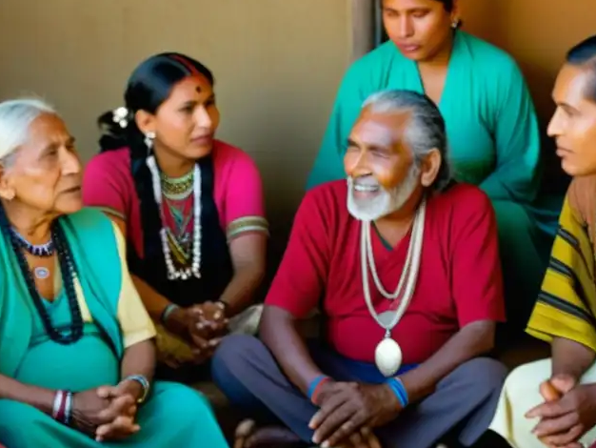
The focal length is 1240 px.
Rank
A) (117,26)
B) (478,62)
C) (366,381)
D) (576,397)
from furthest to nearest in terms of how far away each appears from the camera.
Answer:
(117,26), (478,62), (366,381), (576,397)

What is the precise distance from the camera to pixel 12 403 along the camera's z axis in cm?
382

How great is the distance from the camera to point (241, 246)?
4.99 m

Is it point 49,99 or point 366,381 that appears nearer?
point 366,381

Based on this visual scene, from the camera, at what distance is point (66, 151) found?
4.01 metres

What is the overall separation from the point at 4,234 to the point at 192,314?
929mm

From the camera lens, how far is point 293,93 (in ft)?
20.7

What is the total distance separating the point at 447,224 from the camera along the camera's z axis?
4270 mm

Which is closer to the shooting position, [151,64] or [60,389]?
[60,389]

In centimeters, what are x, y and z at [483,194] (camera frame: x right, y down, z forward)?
(65, -10, 433)

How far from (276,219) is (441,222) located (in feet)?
7.16

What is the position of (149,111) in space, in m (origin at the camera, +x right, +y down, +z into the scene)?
(-0.59, -0.45, 5.01)

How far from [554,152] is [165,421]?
269cm

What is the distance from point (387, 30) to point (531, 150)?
0.83 metres

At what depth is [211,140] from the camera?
5.07 metres

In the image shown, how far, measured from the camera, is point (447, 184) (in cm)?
432

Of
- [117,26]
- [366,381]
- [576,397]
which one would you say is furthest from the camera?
[117,26]

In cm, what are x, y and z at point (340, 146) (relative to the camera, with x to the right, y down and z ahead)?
(19, -35, 559)

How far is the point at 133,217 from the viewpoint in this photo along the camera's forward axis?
4976 mm

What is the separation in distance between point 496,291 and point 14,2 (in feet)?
11.5

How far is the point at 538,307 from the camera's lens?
13.1 feet

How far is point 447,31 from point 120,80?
191 centimetres
